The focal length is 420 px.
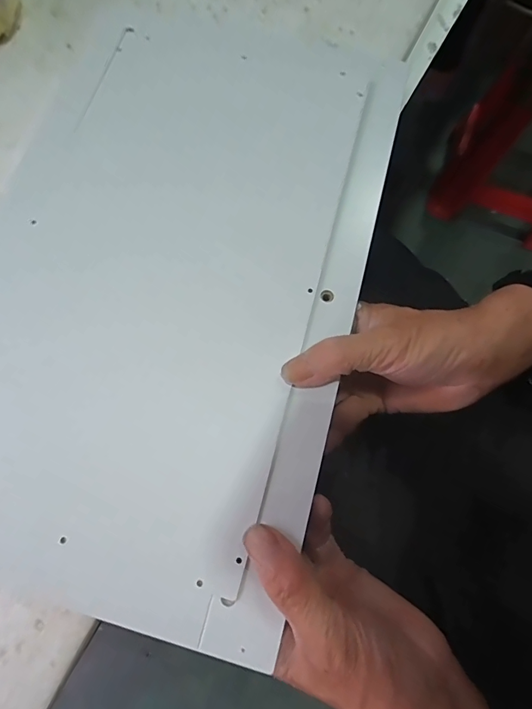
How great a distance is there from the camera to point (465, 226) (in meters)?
1.377

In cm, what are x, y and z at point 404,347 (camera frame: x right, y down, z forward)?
(7.9, -0.4, 24.0)

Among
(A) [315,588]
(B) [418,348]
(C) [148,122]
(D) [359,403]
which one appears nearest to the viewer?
(A) [315,588]

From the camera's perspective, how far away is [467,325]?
0.255 meters

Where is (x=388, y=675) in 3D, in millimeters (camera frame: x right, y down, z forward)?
(58, 153, 199)

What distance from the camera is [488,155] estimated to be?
4.894 feet

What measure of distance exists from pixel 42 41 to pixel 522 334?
442mm

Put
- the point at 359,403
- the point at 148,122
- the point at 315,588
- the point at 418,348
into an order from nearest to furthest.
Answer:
the point at 315,588, the point at 418,348, the point at 359,403, the point at 148,122

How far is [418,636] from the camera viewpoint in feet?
0.750

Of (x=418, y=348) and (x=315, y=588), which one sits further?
(x=418, y=348)

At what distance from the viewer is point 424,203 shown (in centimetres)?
136.5

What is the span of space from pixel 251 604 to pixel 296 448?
85 mm

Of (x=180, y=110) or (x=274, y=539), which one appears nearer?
(x=274, y=539)

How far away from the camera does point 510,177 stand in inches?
56.92

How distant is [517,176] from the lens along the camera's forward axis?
1438mm

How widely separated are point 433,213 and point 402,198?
0.114 m

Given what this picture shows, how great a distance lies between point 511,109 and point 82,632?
5.495 feet

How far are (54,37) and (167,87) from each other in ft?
0.385

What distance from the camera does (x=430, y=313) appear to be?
0.864 ft

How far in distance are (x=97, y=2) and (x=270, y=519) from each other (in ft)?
1.472

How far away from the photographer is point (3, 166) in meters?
0.310

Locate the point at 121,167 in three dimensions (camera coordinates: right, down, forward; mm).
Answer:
(-115, -148, 329)

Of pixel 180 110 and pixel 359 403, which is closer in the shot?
pixel 359 403
